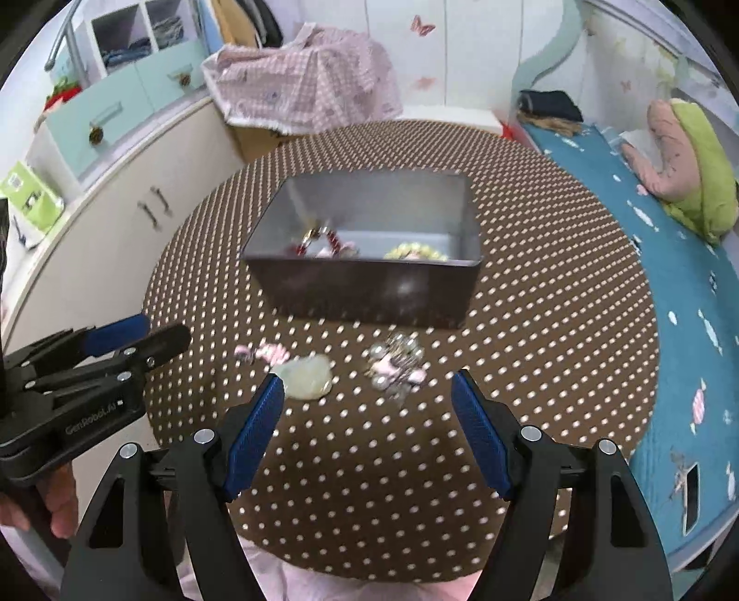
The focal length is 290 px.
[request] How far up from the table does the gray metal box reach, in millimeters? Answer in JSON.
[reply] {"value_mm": 67}
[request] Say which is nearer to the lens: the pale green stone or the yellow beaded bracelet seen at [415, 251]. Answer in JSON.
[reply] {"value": "pale green stone"}
